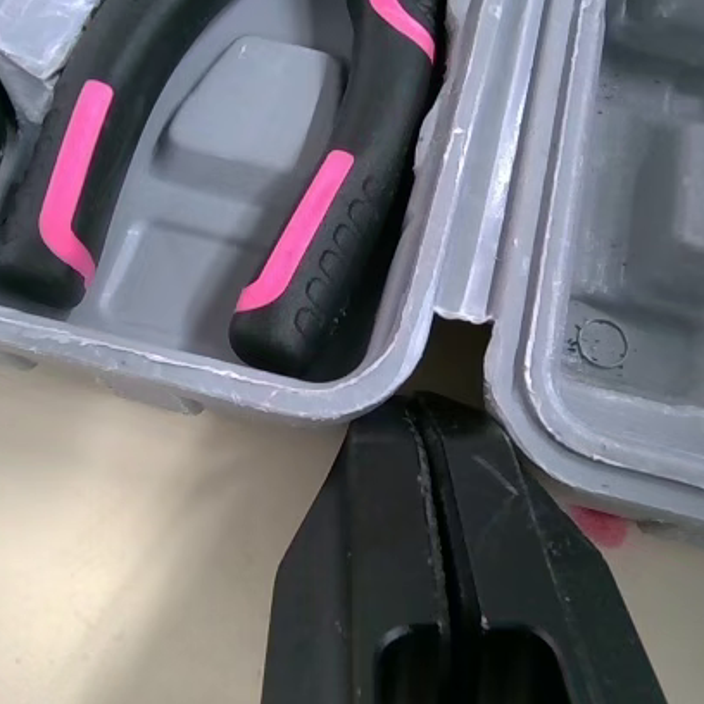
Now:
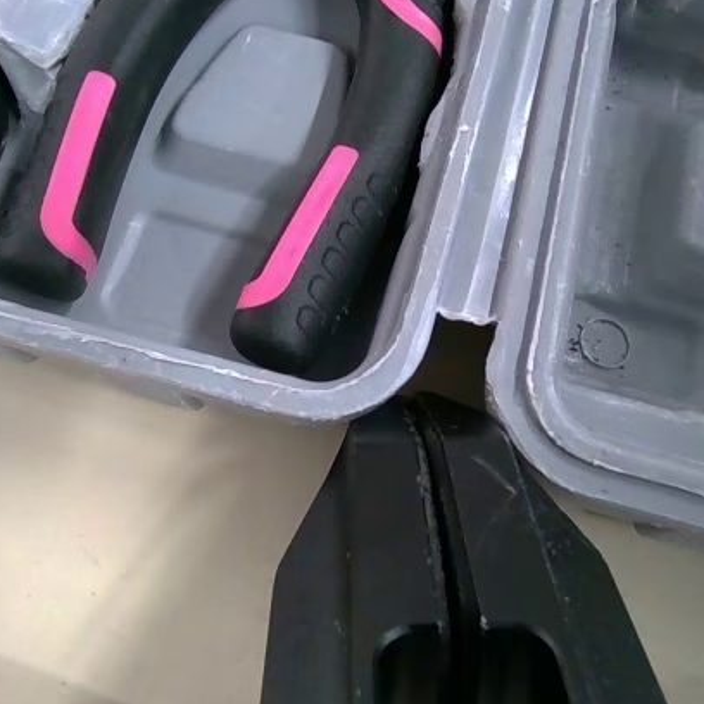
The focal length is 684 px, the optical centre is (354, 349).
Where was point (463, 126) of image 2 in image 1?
[456, 129]
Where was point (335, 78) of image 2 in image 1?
[330, 87]
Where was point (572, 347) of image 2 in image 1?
[570, 347]
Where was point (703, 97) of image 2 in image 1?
[694, 100]
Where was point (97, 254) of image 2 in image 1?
[95, 260]
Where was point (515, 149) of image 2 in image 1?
[508, 151]
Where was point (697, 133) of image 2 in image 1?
[690, 135]
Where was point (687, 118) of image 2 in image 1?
[679, 120]
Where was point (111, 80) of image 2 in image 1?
[108, 89]
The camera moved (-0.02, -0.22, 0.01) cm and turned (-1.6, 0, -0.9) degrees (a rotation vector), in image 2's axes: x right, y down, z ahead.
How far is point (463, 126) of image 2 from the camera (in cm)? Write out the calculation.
In image 1: (456, 129)
Lens distortion: small
Corrected for the turn = (456, 129) rotated by (1.6, 0, 0.9) degrees = (461, 109)
Disparity in y = 109 - 126 = -17 px
Pixels from centre = 109 - 349 = -240 px
Depth = (focal length * move down - pixels from centre * move ahead) / disparity = (684 * (-0.22) - (-240) * 0.01) / (-17) = (-150.48 - (-2.4)) / (-17) = -148.08 / (-17) = 8.7 cm
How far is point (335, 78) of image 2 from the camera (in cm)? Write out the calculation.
In image 1: (330, 87)
Lens distortion: small
Corrected for the turn = (330, 87) rotated by (1.6, 0, 0.9) degrees = (334, 65)
Disparity in y = 65 - 78 = -13 px
Pixels from centre = 65 - 349 = -284 px
Depth = (focal length * move down - pixels from centre * move ahead) / disparity = (684 * (-0.22) - (-284) * 0.01) / (-13) = (-150.48 - (-2.84)) / (-13) = -147.64 / (-13) = 11.4 cm
